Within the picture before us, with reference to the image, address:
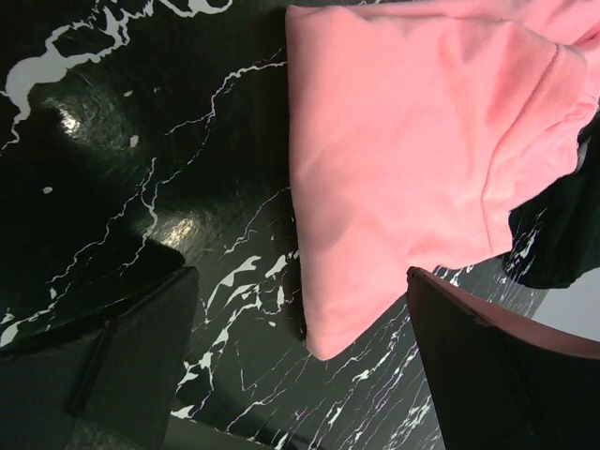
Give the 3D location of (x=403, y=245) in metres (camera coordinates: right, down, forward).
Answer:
(0.062, 0.010, 0.228)

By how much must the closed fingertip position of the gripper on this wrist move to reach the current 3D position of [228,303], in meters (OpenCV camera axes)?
(-0.035, 0.016, 0.028)

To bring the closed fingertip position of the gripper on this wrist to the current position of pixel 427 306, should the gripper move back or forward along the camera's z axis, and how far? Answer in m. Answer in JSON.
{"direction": "back", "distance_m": 0.024}

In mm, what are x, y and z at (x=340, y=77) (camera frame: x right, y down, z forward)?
(15, -60, 145)

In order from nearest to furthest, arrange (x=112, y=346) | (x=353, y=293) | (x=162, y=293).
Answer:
(x=112, y=346) < (x=162, y=293) < (x=353, y=293)

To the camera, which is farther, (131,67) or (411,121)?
(411,121)

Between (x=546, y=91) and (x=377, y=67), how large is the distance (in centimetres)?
13.1

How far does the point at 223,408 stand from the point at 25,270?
12.9 centimetres

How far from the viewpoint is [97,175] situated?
12.0 cm

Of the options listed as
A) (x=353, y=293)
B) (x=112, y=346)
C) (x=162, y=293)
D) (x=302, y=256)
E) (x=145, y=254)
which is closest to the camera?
(x=112, y=346)

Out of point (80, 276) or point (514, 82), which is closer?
point (80, 276)

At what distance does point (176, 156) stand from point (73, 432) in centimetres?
9.2

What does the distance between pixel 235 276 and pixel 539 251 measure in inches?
19.08

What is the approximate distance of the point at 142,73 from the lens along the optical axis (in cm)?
11.8

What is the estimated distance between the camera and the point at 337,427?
0.30 meters

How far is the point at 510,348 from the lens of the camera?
0.244ft

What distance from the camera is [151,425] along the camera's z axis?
105 mm

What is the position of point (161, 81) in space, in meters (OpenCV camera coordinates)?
(-0.048, -0.050, 0.123)

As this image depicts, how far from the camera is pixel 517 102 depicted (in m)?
0.23

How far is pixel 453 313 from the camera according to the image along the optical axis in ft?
0.34

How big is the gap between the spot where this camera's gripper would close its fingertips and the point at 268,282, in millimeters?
44

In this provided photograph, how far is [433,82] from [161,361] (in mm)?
187

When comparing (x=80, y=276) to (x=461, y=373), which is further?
(x=80, y=276)

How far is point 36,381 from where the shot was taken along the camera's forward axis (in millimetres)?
61

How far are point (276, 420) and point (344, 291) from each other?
10.8 centimetres

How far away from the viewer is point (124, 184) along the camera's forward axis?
126mm

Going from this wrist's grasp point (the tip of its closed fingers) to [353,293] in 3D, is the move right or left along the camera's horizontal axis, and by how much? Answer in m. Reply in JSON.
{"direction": "right", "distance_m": 0.030}
